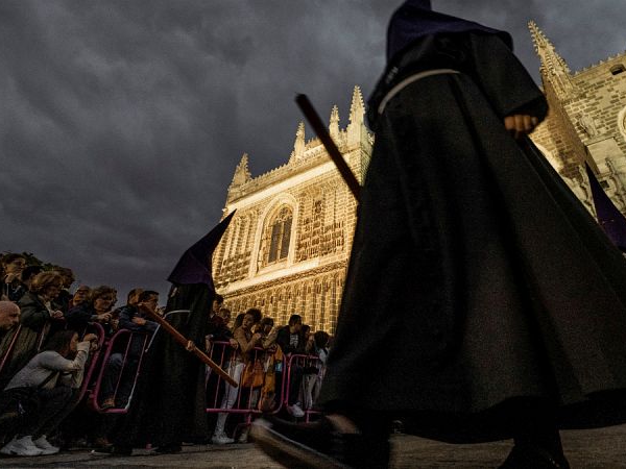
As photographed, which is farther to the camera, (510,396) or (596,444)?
(596,444)

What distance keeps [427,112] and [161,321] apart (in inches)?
134

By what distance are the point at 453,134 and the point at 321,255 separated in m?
13.3

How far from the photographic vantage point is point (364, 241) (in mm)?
1228

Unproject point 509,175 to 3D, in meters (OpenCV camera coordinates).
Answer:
(0.66, -0.20, 1.08)

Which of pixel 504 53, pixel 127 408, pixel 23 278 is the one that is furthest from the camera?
pixel 23 278

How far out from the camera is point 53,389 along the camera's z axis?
11.8ft

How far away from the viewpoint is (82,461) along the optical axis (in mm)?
2557

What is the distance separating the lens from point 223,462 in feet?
7.02

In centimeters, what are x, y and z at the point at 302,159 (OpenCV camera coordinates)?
(-49, -421, 1976)

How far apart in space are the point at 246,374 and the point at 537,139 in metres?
16.6

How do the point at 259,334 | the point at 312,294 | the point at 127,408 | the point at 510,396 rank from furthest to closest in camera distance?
the point at 312,294
the point at 259,334
the point at 127,408
the point at 510,396

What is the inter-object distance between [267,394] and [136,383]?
1.99 metres

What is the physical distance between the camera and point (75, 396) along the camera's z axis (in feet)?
12.2

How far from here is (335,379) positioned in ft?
3.39

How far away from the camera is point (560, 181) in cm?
131

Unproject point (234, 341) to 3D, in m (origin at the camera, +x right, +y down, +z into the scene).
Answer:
(-1.10, 1.54, 5.18)

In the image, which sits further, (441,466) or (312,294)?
(312,294)

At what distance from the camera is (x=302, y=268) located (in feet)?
49.2

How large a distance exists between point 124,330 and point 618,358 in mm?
4797

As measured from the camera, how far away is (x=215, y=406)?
479cm

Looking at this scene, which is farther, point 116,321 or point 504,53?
point 116,321

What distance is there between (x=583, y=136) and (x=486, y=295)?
15889mm
